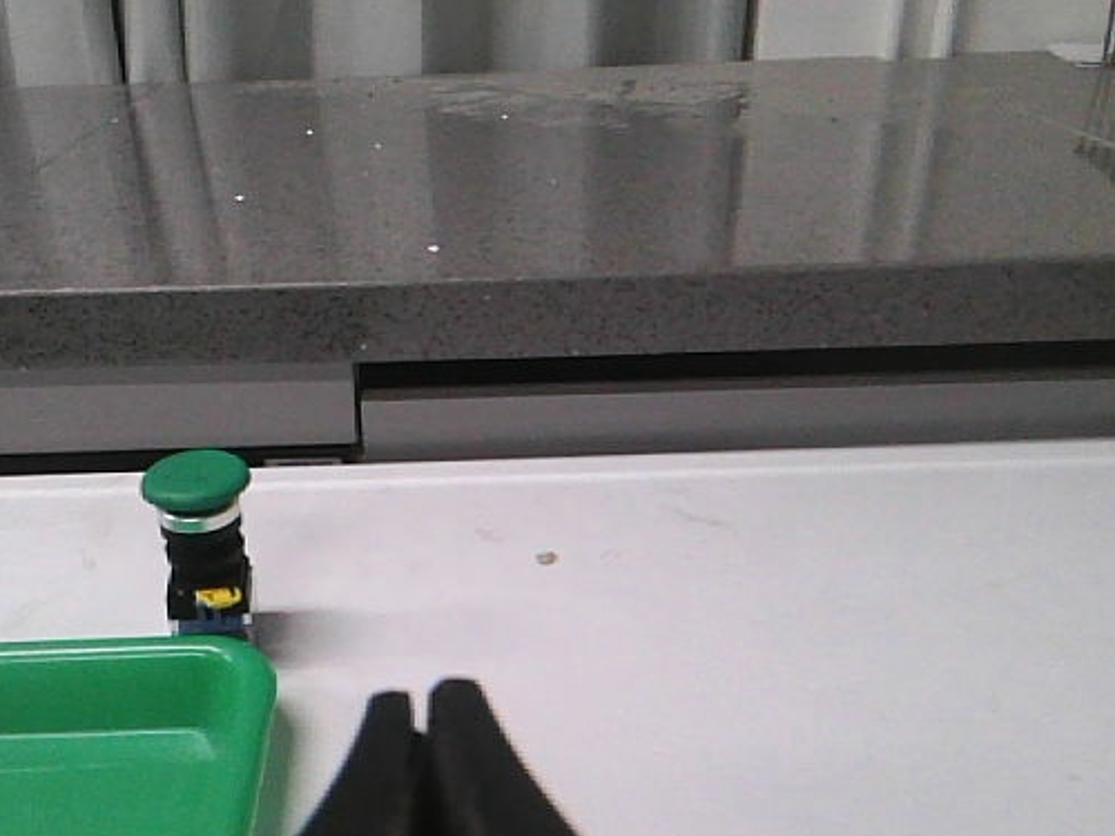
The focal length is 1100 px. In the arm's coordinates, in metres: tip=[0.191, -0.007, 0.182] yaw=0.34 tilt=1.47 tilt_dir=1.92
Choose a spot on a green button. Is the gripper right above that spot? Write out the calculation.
Green button: at (195, 482)
Spot straight below the gripper: below the image
Error right in the image ≈ -0.086 m
Error up in the image ≈ 0.256 m
Image right, in the arm's axes = (cos(yaw), sin(yaw)) = (cos(0.34), sin(0.34)) = (0.943, 0.333)
Image up, in the arm's axes = (-sin(yaw), cos(yaw)) = (-0.333, 0.943)
Move = error right × image right + error up × image up = -0.086 × (0.943, 0.333) + 0.256 × (-0.333, 0.943) = (-0.166, 0.213) m
New position = tip + move = (0.191, -0.007) + (-0.166, 0.213) = (0.025, 0.206) m
Distance to move = √((-0.166)² + 0.213²) = 0.270 m
Lined up (within 0.02 m)? 0.270 ≥ 0.02, so no
